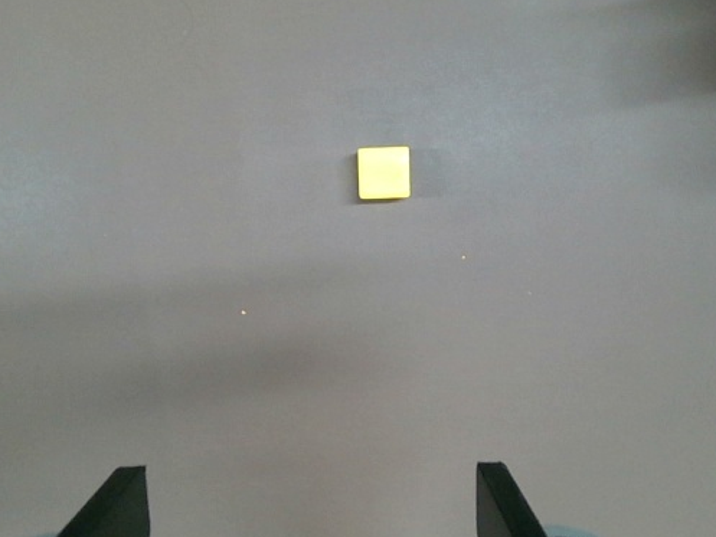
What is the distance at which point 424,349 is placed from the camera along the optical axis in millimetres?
615

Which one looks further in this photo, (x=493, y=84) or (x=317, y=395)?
(x=317, y=395)

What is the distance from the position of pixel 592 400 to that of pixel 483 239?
22.0 cm

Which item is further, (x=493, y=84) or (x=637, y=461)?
(x=637, y=461)

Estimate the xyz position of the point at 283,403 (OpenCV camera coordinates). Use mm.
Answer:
(-85, 153, 626)

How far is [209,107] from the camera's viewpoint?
582 mm

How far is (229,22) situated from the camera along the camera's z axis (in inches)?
22.44

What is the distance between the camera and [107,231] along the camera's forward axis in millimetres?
601

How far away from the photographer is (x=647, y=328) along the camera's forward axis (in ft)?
1.997

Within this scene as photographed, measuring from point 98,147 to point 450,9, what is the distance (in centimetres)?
39.4

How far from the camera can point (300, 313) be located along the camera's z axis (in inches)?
24.06

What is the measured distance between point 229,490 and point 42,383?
9.71 inches

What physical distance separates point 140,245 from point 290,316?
180 millimetres

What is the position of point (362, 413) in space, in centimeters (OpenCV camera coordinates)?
(0.5, 16.4, 62.6)

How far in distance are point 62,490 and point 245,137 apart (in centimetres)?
46.4

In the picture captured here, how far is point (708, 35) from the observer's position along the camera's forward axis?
566 mm

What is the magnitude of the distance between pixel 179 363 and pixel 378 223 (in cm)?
27.1

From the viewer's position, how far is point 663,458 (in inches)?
24.75

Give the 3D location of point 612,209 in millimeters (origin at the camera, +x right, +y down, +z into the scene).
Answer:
(269, -62, 591)

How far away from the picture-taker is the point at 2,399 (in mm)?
629

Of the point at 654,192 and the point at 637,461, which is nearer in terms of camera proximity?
the point at 654,192
